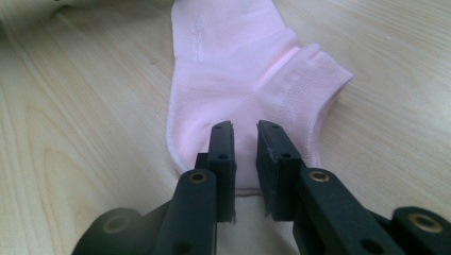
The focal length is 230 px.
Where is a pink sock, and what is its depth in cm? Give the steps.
Position in the image: (249, 79)
Edges: (172, 93), (333, 100)
Apparent span = sqrt((333 - 172)^2 + (100 - 93)^2) = 161 px
Actual span ≈ 8.1 cm
Depth = focal length * actual span / apparent span = 230 * 8.1 / 161 = 11.6 cm
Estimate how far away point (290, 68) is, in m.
0.106
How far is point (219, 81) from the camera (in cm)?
12.4
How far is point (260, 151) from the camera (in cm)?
8.8
